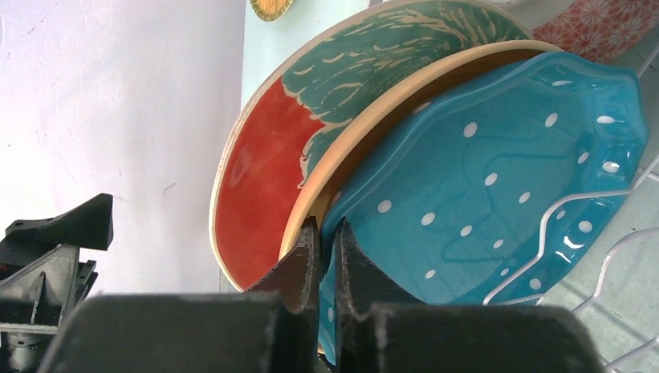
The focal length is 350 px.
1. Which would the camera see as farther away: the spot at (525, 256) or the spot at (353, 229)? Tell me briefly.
The spot at (525, 256), I'd say.
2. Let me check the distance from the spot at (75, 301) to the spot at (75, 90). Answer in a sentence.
They're about 39.0 cm apart.
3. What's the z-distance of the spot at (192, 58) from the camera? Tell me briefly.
Roughly 65.2 cm from the viewpoint.
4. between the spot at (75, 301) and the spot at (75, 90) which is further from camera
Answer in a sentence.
I'd go with the spot at (75, 90).
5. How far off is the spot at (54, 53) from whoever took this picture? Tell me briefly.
Estimated at 53.4 cm.
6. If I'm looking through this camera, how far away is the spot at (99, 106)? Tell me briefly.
Close to 59.5 cm.
